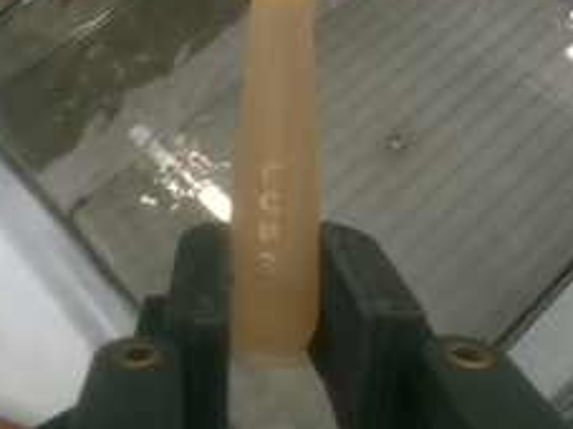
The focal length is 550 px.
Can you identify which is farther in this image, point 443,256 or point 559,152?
point 559,152

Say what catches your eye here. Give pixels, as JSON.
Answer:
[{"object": "plastic utensil", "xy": [276, 142]}]

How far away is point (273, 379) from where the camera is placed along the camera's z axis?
0.200 m

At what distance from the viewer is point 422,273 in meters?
0.219

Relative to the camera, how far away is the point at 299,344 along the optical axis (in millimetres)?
84

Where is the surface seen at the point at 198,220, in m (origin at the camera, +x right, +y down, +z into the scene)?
(-0.037, 0.003, 0.227)

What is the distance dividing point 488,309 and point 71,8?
0.614ft

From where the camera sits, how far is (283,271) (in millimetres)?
81

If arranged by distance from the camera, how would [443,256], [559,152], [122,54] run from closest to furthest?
[122,54]
[443,256]
[559,152]

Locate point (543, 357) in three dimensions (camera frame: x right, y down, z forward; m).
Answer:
(0.092, 0.052, 0.207)

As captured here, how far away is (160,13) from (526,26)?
0.175 metres

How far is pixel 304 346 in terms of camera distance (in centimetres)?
8.5

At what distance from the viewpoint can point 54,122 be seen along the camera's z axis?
18.7cm

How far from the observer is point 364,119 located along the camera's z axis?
0.249 metres

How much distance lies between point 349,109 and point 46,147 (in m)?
0.131

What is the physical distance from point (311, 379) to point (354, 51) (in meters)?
0.153

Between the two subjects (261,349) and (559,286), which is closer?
(261,349)

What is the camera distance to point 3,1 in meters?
0.281
